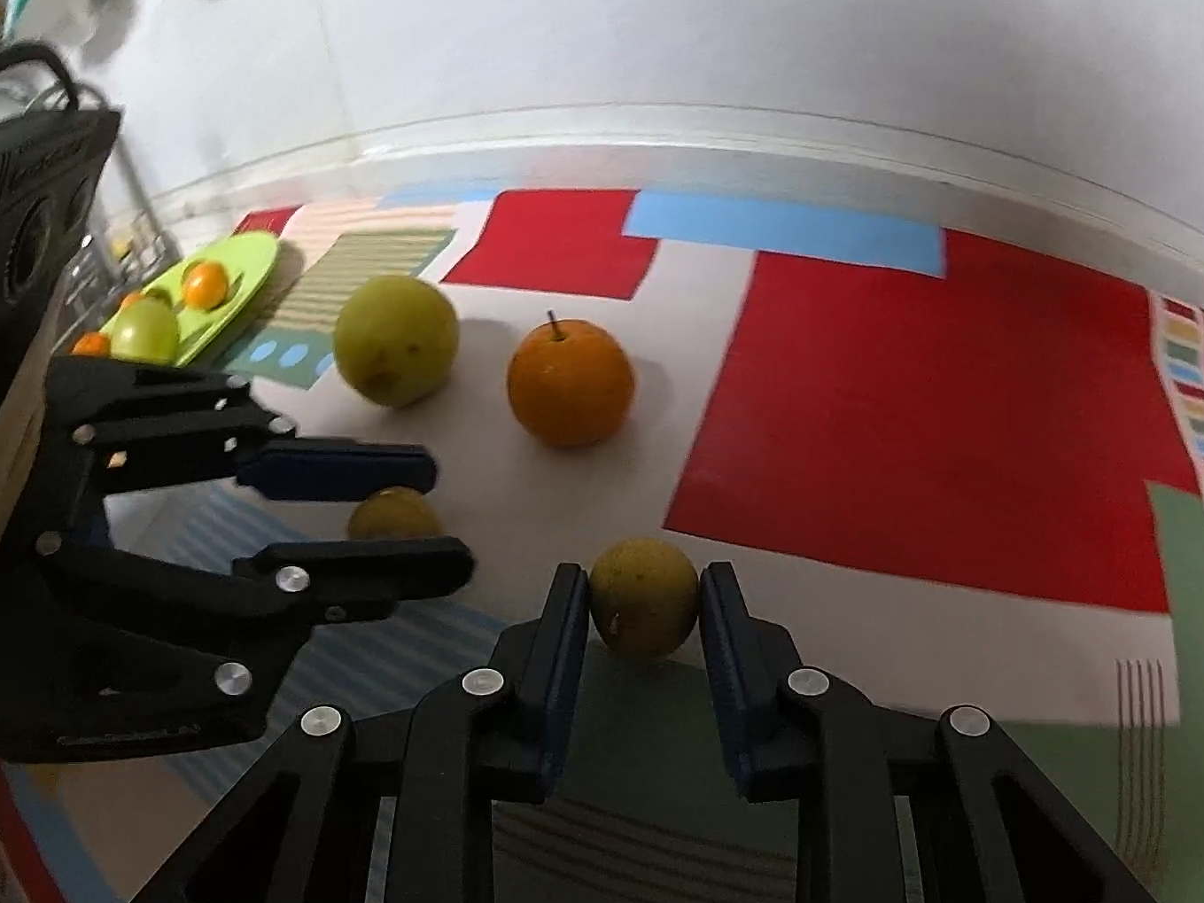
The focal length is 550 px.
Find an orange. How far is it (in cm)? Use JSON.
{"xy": [569, 376], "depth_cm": 15.9}
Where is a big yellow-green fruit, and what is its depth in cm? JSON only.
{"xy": [396, 331], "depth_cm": 17.2}
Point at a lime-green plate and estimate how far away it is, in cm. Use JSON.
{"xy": [248, 255], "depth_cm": 30.4}
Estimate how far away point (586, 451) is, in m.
0.177
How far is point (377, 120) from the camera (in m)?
0.310
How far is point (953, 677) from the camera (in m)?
0.115
